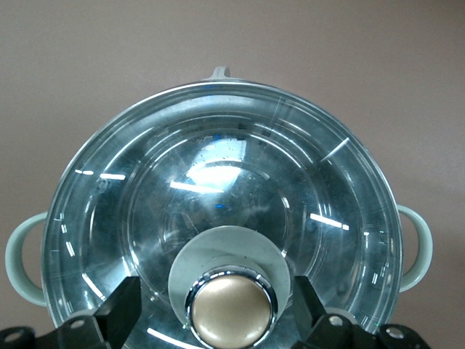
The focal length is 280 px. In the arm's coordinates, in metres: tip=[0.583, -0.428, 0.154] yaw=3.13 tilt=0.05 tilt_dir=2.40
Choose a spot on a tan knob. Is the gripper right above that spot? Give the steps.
Tan knob: pixel (231, 307)
Going straight down, the gripper lands at: (217, 284)
Error right in the image ≈ 0.008 m
Error up in the image ≈ 0.004 m
Image right, in the arm's axes = (cos(yaw), sin(yaw)) = (cos(3.13), sin(3.13)) = (-1.000, 0.012)
Image up, in the arm's axes = (-sin(yaw), cos(yaw)) = (-0.012, -1.000)
Move = error right × image right + error up × image up = 0.008 × (-1.000, 0.012) + 0.004 × (-0.012, -1.000) = (-0.008, -0.004) m
New position = tip + move = (0.583, -0.428) + (-0.008, -0.004) = (0.575, -0.432) m
Distance to move = √((-0.008)² + (-0.004)²) = 0.009 m
Lined up (within 0.02 m)? 0.009 < 0.02, so yes
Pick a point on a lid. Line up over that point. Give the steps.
Lid: pixel (205, 155)
Going straight down, the gripper lands at: (217, 284)
Error right in the image ≈ -0.009 m
Error up in the image ≈ 0.072 m
Image right, in the arm's axes = (cos(yaw), sin(yaw)) = (cos(3.13), sin(3.13)) = (-1.000, 0.012)
Image up, in the arm's axes = (-sin(yaw), cos(yaw)) = (-0.012, -1.000)
Move = error right × image right + error up × image up = -0.009 × (-1.000, 0.012) + 0.072 × (-0.012, -1.000) = (0.008, -0.072) m
New position = tip + move = (0.583, -0.428) + (0.008, -0.072) = (0.591, -0.500) m
Distance to move = √(0.008² + (-0.072)²) = 0.072 m
Lined up before moving (within 0.02 m)? 0.072 ≥ 0.02, so no
